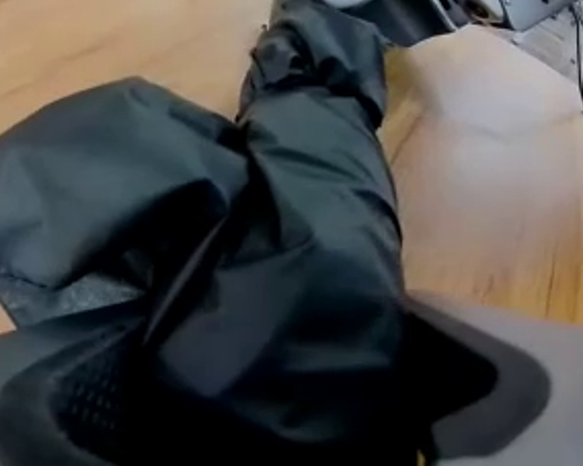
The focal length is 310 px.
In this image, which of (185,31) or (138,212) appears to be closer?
(138,212)

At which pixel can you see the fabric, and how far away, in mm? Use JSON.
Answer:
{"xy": [311, 220], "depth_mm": 106}

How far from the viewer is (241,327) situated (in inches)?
3.75

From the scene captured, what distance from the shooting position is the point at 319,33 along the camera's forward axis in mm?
124

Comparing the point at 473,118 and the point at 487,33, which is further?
the point at 487,33

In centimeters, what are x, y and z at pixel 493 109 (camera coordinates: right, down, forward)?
(15.2, -8.2, 19.6)

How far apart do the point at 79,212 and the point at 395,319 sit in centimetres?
10.8

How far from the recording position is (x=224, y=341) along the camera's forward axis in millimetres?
94

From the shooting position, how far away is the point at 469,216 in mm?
153

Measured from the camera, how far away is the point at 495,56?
0.233 meters

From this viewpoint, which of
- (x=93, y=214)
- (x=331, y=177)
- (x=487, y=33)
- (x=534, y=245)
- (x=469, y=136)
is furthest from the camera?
(x=487, y=33)

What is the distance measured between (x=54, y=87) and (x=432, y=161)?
0.240 meters

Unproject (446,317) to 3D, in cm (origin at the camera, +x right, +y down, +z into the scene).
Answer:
(4.8, 2.8, 9.6)

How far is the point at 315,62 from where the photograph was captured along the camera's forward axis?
0.128 meters

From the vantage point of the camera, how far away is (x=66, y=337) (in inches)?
3.06

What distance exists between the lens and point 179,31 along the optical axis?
0.190m

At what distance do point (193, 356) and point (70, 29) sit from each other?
26.0 centimetres

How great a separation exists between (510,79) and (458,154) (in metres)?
0.133
